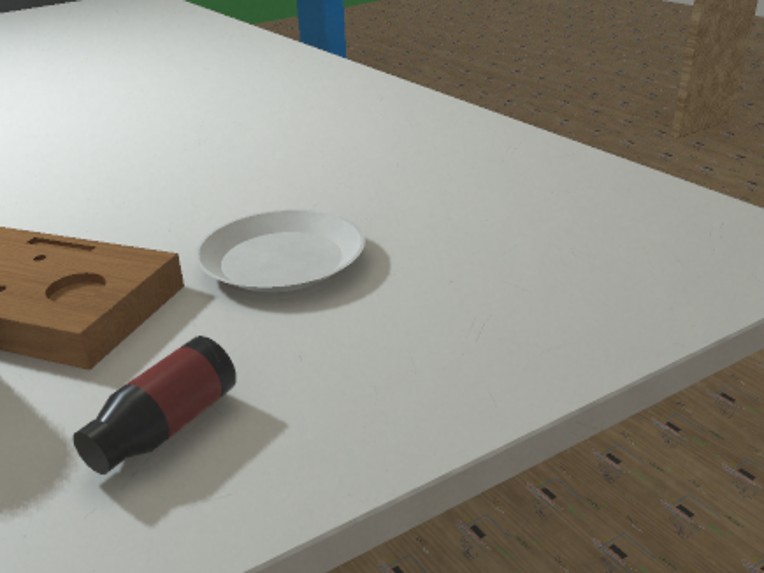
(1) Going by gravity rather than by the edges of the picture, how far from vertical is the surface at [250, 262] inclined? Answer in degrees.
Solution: 90
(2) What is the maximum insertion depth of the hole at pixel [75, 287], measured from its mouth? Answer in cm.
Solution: 0.8
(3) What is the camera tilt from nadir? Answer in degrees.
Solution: 60
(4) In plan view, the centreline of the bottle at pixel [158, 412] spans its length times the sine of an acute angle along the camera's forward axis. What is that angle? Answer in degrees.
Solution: 58
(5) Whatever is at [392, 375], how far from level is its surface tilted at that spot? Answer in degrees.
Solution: 0
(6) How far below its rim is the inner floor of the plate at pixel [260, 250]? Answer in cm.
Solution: 1.4
